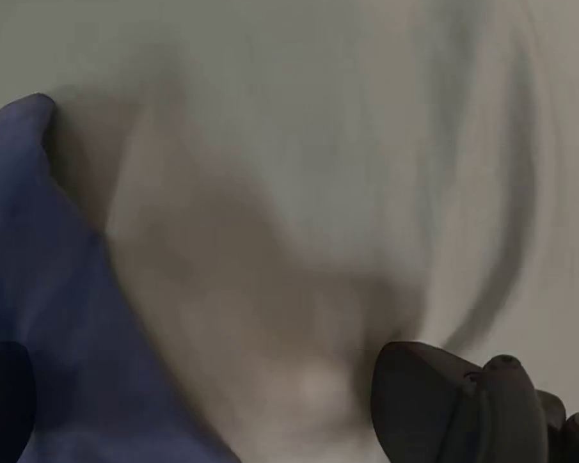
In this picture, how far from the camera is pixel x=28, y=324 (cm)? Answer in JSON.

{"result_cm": 7.6}

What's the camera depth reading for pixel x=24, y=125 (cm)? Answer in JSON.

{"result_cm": 7.8}

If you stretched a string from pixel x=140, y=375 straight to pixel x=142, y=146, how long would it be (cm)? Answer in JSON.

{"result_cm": 5.8}

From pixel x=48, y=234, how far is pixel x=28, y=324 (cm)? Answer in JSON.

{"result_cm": 2.5}

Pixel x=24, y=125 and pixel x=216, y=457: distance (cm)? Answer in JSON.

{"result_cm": 10.3}

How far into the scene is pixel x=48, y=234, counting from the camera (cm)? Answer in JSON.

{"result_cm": 7.9}

